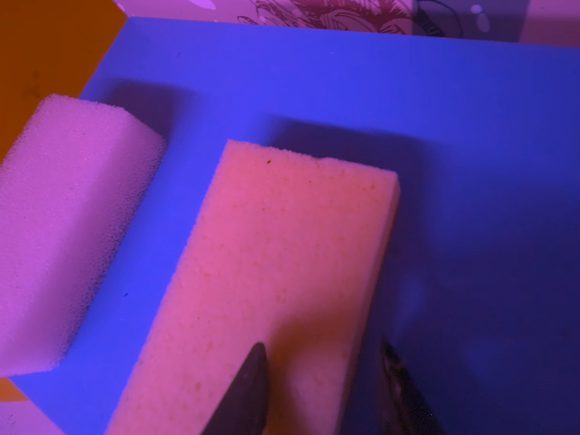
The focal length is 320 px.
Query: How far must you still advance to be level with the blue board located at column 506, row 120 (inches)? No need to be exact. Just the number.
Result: 2
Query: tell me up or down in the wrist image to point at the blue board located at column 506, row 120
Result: up
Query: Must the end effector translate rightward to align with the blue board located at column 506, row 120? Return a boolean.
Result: True
